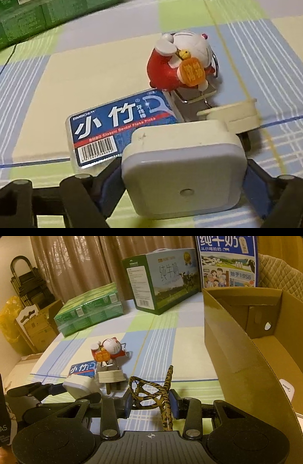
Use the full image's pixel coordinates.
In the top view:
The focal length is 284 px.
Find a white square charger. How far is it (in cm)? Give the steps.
Location: (184, 172)
Edge pixels: (121, 176), (247, 162)
Apparent size = √((247 - 121)² + (176 - 162)²) = 127 px
Real size ≈ 6.0 cm
Depth = focal length × real size / apparent size = 284 × 6.0 / 127 = 13.4 cm
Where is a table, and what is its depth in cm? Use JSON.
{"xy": [288, 43], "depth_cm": 31.7}
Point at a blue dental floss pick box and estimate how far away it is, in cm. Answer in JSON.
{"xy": [121, 127], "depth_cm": 19.5}
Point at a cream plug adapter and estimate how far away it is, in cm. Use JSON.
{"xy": [237, 115], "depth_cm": 18.5}
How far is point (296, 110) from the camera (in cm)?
23.6
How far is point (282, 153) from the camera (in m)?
0.204
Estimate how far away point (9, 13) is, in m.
0.333
